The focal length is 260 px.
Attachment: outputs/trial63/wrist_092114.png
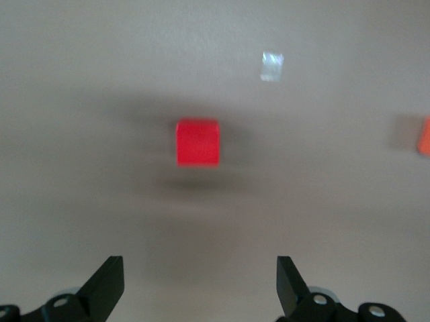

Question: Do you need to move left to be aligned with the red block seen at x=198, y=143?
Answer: yes

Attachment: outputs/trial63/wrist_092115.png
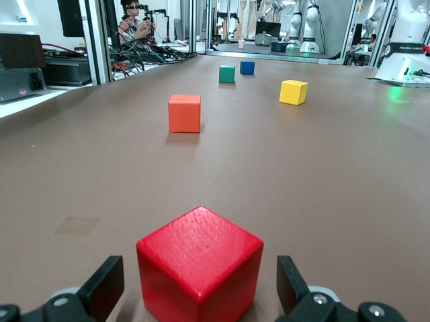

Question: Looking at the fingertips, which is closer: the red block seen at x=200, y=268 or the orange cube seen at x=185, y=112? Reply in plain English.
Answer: Nearer: the red block

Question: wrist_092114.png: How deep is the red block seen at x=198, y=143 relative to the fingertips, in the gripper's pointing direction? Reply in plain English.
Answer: 13.7 centimeters or so.

